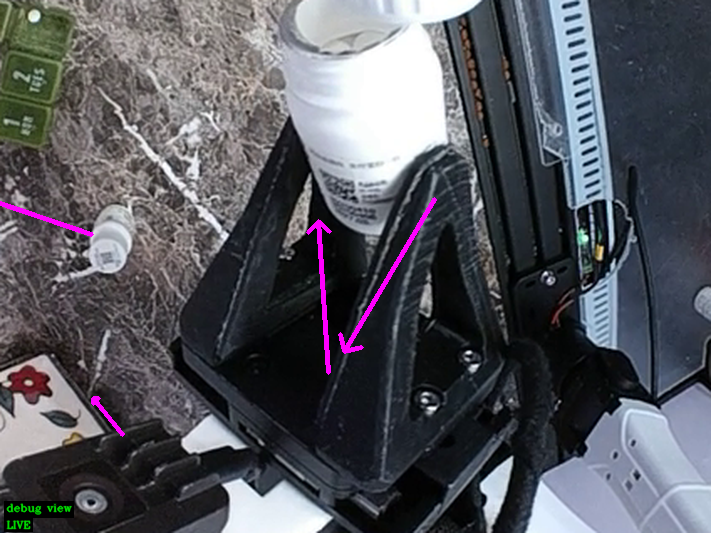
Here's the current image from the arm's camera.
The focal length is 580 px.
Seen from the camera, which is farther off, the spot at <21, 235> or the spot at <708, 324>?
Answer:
My answer is the spot at <708, 324>.
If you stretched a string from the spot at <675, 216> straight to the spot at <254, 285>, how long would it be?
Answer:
Roughly 52.6 cm.
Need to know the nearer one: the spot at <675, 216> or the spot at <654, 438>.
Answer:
I'd say the spot at <654, 438>.
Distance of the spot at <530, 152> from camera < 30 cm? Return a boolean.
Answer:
False
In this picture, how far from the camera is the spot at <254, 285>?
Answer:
Looks like 15.4 cm.
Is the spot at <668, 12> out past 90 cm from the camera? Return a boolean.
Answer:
False
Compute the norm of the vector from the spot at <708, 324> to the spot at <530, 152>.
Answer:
Roughly 39.5 cm.
